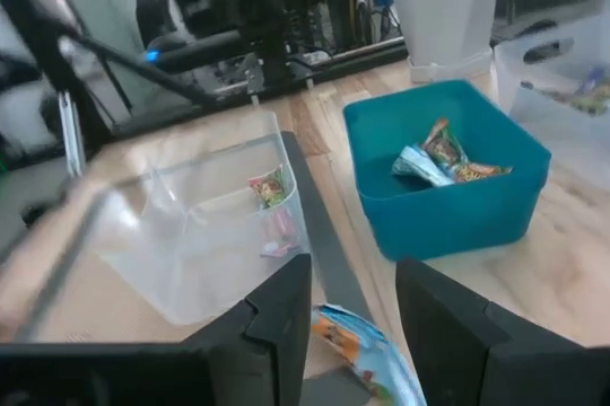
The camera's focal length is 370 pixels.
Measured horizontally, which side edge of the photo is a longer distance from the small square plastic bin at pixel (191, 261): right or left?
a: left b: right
b

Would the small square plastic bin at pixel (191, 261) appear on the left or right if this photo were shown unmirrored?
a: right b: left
b

